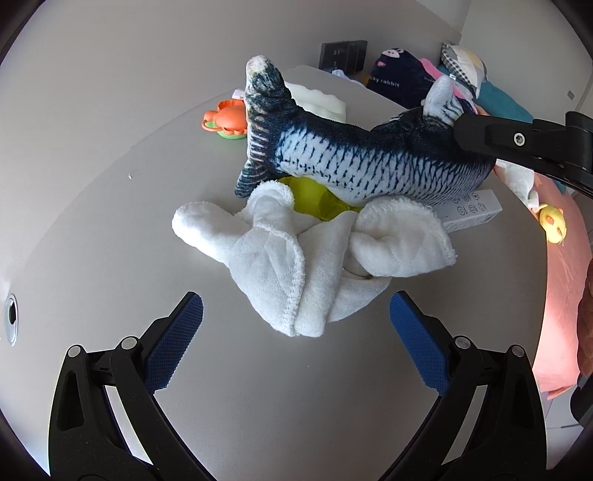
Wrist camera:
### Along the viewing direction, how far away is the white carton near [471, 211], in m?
0.153

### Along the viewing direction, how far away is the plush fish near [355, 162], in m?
0.102

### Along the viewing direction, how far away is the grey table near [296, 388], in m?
0.113

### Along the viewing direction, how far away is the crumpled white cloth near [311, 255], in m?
0.096

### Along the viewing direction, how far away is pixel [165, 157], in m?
0.190

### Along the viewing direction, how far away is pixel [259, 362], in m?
0.119

